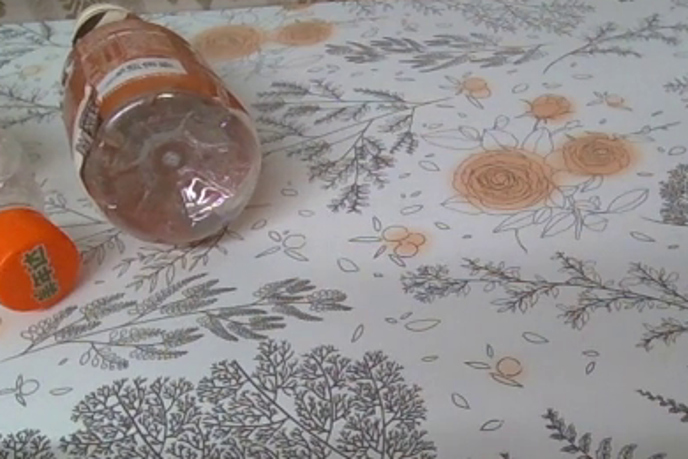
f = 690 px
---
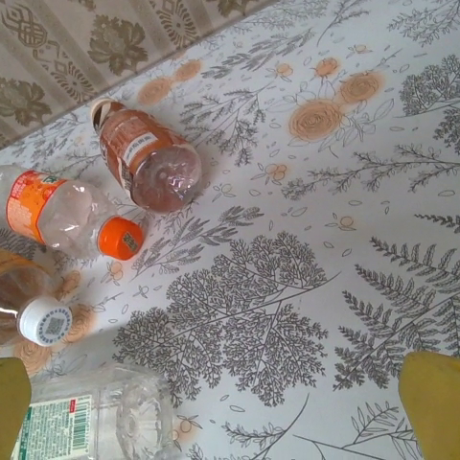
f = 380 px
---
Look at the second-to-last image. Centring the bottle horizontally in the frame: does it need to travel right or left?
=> Right.
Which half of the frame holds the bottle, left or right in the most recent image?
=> Left.
